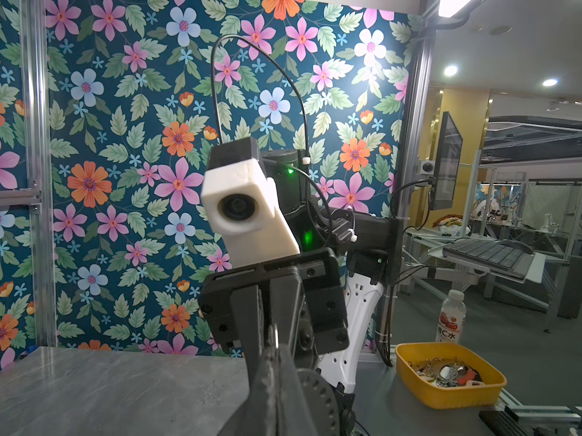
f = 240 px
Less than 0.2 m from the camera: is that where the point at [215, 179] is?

Yes.

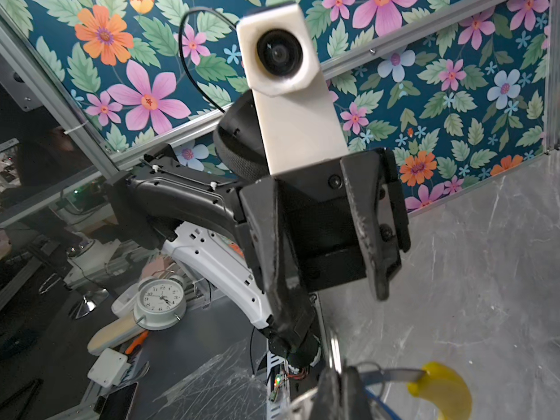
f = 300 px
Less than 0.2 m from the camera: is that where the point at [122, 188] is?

No.

